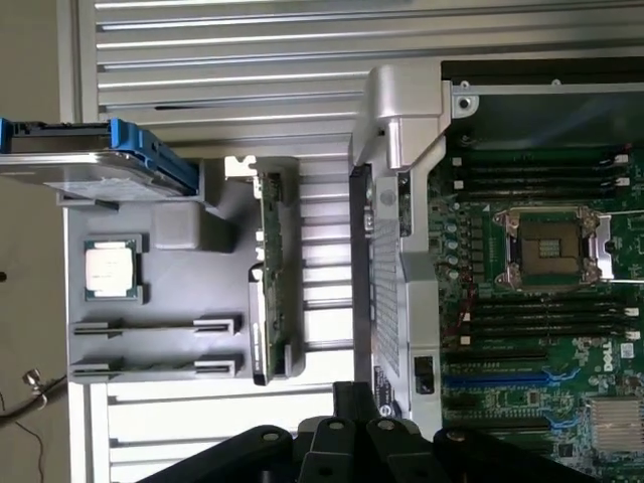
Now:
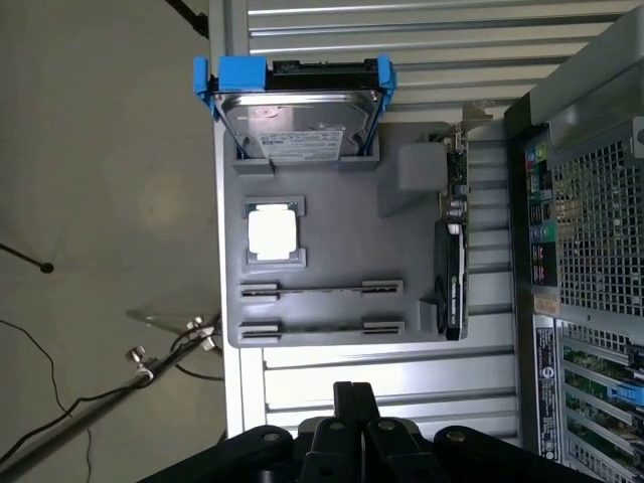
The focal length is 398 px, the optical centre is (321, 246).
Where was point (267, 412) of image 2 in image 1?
[112, 446]
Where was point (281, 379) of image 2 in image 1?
[127, 414]
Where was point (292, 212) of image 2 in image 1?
[129, 250]
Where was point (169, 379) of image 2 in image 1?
hidden
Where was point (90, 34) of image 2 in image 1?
[41, 41]
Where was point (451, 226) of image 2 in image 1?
[256, 272]
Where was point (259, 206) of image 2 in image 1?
[97, 244]
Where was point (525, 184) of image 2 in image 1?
[364, 222]
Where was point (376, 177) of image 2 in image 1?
[218, 213]
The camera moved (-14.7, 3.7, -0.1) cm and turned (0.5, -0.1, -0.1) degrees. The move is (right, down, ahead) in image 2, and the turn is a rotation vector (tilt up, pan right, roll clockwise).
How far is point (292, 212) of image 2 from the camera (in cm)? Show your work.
In image 1: (129, 250)
Lens distortion: small
With the camera's turn undone = (129, 250) rotated by (-0.5, 0.1, 0.1) degrees = (130, 253)
Shift in x = 130 - 292 = -162 px
Pixels from centre = 130 - 321 = -191 px
Depth = (focal length · move right - pixels from centre · move ahead) / shift = (398 · (-14.7) - (-191) · (-0.1)) / (-162) = (-5850.6 - 19.1) / (-162) = -5869.7 / (-162) = 36.2 cm
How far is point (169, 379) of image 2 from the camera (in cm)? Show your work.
In image 1: hidden, so can't triangulate
Depth ≈ 120.2 cm
